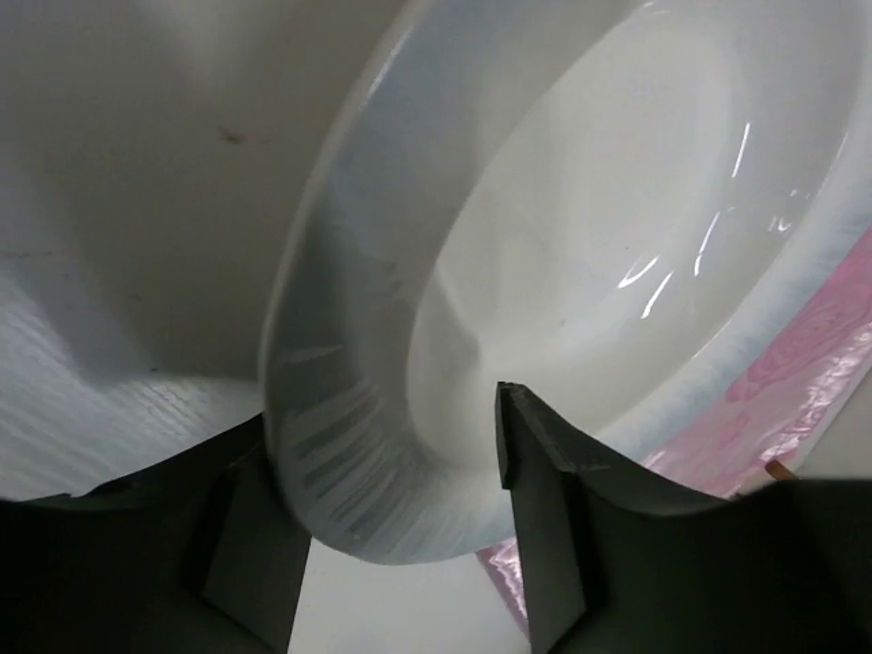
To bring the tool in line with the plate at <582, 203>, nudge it right.
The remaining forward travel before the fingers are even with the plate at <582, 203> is 3.4 centimeters.
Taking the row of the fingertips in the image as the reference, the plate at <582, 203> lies above it.
